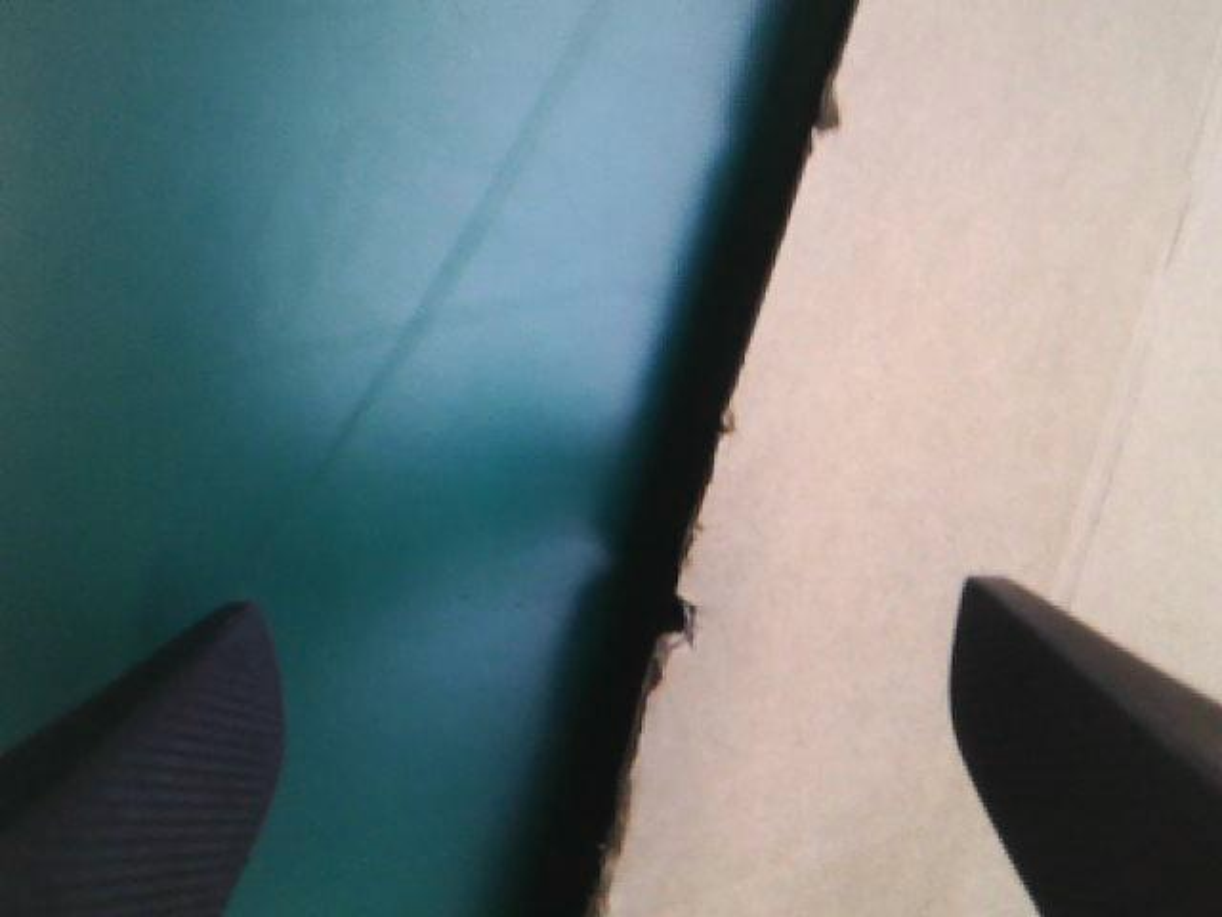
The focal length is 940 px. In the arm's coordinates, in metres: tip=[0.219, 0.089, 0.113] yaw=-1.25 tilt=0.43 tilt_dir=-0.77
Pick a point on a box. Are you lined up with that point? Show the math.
Box: at (955, 344)
Going straight down, the gripper lands at: (517, 562)
Error right in the picture ≈ 0.089 m
Error up in the picture ≈ 0.030 m
Picture right, in the arm's axes = (cos(yaw), sin(yaw)) = (cos(-1.25), sin(-1.25)) = (0.315, -0.949)
Picture up, in the arm's axes = (-sin(yaw), cos(yaw)) = (0.949, 0.315)
Move = error right · picture right + error up · picture up = 0.089 · (0.315, -0.949) + 0.030 · (0.949, 0.315) = (0.057, -0.075) m
New position = tip + move = (0.219, 0.089) + (0.057, -0.075) = (0.276, 0.014) m
Distance to move = √(0.057² + (-0.075)²) = 0.094 m
Lined up (within 0.02 m)? 0.094 ≥ 0.02, so no
